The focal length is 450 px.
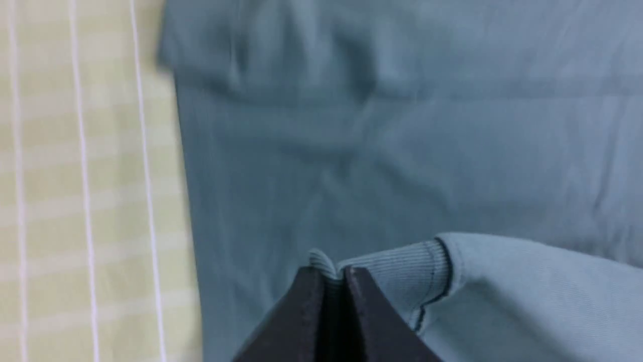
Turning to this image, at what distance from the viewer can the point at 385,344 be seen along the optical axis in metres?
0.08

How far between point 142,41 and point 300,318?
32.6 centimetres

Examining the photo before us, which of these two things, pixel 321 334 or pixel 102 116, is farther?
pixel 102 116

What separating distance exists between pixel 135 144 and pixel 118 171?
0.02 metres

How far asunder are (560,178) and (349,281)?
0.895ft

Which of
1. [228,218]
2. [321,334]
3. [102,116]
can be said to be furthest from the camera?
[102,116]

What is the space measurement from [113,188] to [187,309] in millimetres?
104

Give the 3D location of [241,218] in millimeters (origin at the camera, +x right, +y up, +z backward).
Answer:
(-55, -21, -305)

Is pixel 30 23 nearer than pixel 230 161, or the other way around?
pixel 230 161

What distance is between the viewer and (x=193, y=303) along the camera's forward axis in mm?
315

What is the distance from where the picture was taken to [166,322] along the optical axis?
31.2cm

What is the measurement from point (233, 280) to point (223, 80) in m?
0.14

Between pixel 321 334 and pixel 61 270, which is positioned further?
pixel 61 270

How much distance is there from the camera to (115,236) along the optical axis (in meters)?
0.32

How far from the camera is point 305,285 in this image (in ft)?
0.34

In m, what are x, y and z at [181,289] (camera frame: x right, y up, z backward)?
(-0.099, -0.072, -0.318)

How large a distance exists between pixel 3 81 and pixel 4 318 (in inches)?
6.84

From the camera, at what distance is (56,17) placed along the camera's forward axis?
1.157 ft

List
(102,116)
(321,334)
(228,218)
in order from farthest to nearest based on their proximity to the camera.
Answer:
(102,116) > (228,218) > (321,334)

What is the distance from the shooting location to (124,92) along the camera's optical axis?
0.34 metres

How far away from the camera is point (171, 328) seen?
0.31 metres

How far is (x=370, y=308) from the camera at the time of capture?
9.2 centimetres

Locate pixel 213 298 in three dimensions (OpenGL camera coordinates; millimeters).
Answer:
(-72, -73, -297)
